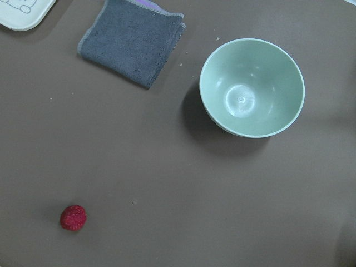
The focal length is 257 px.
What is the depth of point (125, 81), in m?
0.386
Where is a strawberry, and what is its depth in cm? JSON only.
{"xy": [74, 217], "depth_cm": 31.6}
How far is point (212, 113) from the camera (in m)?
0.318
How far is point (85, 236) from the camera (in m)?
0.338
